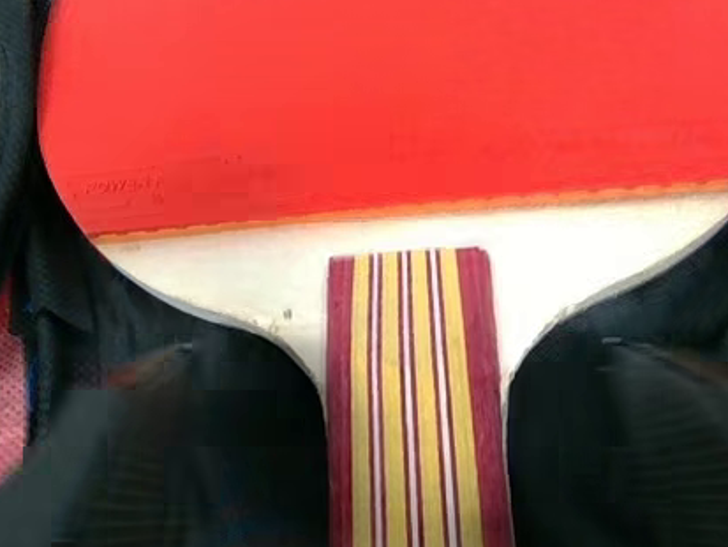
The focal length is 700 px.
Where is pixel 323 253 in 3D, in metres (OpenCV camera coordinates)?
(-0.007, -0.003, 0.122)

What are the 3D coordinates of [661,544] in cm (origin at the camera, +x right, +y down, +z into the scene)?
(3.9, 3.6, 9.2)

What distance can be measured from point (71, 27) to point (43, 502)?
0.385 ft

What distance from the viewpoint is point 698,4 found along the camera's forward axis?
137 mm

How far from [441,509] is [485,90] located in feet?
0.266

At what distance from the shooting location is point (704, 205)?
126mm

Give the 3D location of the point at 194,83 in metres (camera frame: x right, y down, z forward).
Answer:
(-0.035, -0.039, 0.145)

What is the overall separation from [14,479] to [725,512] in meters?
0.075

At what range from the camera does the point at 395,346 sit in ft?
0.362

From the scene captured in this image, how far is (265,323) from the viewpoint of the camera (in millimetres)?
118

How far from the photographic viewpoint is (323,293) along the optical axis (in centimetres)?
11.8

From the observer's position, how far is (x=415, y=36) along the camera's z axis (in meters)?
0.147

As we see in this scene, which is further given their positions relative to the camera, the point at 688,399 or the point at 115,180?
the point at 115,180

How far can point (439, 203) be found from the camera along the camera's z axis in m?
0.130

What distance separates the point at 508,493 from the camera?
0.313ft

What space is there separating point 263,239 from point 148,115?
0.040 m

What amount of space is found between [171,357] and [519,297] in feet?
0.184

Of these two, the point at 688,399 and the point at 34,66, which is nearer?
the point at 688,399

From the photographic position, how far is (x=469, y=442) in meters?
0.100

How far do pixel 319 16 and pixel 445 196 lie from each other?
0.167 feet
